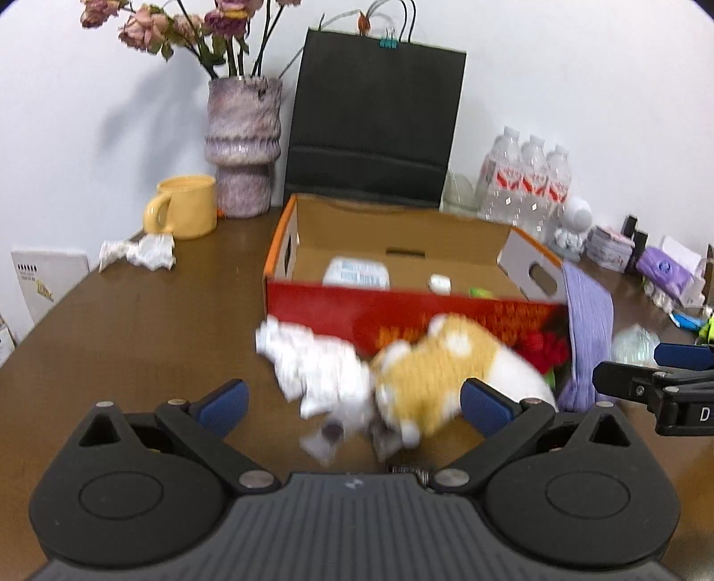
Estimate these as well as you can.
I want to know how far the worktop @ x=134, y=322 is from the camera. (Unit: mm)
=> 272
What is the distance between the camera and the crumpled white tissue @ x=312, y=362 in mm?
=> 224
For this image, determine the depth of the plush toy @ x=442, y=371. (Unit: mm)
=> 200
Which one's nearer, pixel x=583, y=83 or the cardboard box @ x=401, y=313?
=> cardboard box @ x=401, y=313
Can you tell how much farther the camera is from pixel x=167, y=275 than from pixel x=265, y=444 in mm?
=> 155
Tell me: pixel x=435, y=244 or pixel x=128, y=332, which is nearer the camera?
=> pixel x=128, y=332
From where this photo was taken, how far away is pixel x=108, y=155 in mm?
=> 547
